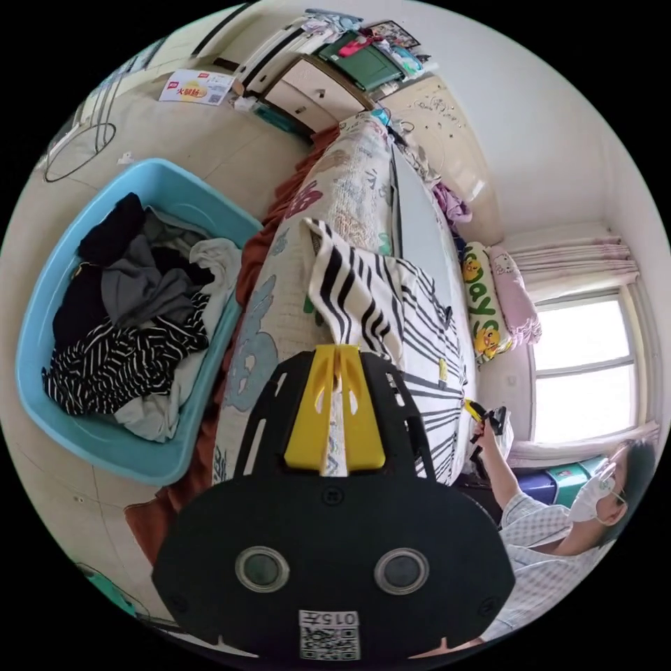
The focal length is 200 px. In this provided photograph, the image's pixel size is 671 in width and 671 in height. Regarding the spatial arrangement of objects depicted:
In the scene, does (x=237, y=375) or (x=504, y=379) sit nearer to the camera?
(x=237, y=375)

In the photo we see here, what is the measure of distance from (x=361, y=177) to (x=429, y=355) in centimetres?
45.1

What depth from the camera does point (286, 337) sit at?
0.20 meters

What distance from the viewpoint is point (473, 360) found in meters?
1.30

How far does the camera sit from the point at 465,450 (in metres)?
0.89

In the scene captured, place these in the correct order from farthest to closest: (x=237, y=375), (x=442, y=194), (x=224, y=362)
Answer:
1. (x=442, y=194)
2. (x=224, y=362)
3. (x=237, y=375)

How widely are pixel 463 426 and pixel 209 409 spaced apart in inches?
41.31

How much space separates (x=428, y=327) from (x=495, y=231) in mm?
2472

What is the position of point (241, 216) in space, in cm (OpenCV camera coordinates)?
(-21.2, -27.7, 34.9)

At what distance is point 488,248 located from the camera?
137.3cm

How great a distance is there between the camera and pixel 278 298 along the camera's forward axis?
22.6cm

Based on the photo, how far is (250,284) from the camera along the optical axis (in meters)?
0.34

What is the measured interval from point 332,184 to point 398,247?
19.2cm

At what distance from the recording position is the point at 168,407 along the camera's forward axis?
300 millimetres

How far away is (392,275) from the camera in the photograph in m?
0.33

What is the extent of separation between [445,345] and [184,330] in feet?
2.13

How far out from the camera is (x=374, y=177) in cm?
42.2

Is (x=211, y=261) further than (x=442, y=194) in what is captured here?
No

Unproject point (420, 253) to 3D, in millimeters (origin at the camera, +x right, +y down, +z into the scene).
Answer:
(229, -246, 483)

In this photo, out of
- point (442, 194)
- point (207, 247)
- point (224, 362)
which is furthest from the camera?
point (442, 194)

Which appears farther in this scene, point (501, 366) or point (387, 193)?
point (501, 366)

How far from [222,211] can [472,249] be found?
1.93 meters

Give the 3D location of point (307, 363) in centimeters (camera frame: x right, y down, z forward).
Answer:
(-1.6, 1.1, 10.5)
